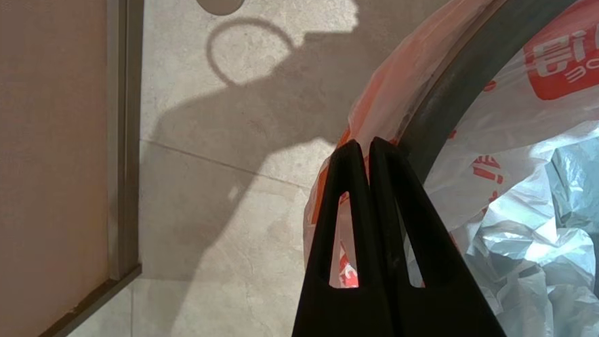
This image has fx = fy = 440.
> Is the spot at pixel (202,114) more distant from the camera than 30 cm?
Yes
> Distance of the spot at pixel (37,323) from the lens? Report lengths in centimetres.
The camera is 46 cm from the spot at pixel (37,323).
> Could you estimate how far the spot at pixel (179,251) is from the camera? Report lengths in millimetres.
563 mm or so.
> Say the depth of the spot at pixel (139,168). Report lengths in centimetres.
Maybe 54 cm.
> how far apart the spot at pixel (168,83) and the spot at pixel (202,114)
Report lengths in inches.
The distance is about 2 in.
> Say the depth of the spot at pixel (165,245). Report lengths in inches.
Somewhere near 22 in.
